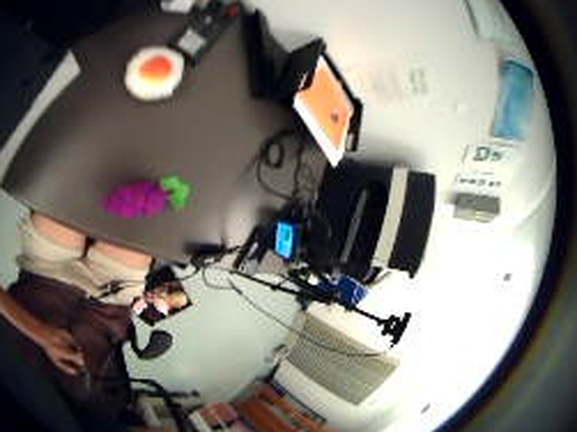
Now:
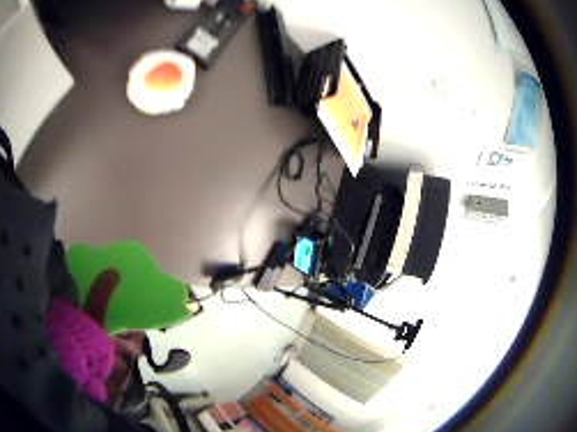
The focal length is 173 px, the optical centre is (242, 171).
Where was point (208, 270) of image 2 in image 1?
[189, 248]
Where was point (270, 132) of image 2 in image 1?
[251, 122]
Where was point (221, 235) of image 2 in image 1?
[203, 215]
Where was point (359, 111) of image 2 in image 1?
[340, 107]
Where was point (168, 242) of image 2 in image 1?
[154, 217]
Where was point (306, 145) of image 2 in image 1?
[286, 136]
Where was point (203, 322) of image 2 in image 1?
[191, 317]
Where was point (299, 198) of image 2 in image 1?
[280, 185]
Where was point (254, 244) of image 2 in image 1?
[235, 226]
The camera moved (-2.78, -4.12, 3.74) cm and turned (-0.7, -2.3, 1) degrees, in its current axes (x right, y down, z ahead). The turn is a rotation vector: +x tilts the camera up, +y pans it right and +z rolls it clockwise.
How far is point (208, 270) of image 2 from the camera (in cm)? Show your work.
Match in image 1: (189, 248)
Lens distortion: too large to triangulate
Depth ≈ 34.7 cm
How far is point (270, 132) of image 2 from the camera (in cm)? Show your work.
Match in image 1: (251, 122)
Lens distortion: small
Without the rotation = (251, 122) rotated by (0.7, 2.3, -1) degrees = (257, 119)
Parallax in x = 257 - 270 = -13 px
Pixels from centre = 257 - 242 = 15 px
Depth = (focal length × move right - pixels from centre × move ahead) / parallax = (173 × (-2.78) - 15 × 3.74) / (-13) = (-480.94 - 56.1) / (-13) = -537.04 / (-13) = 41.3 cm
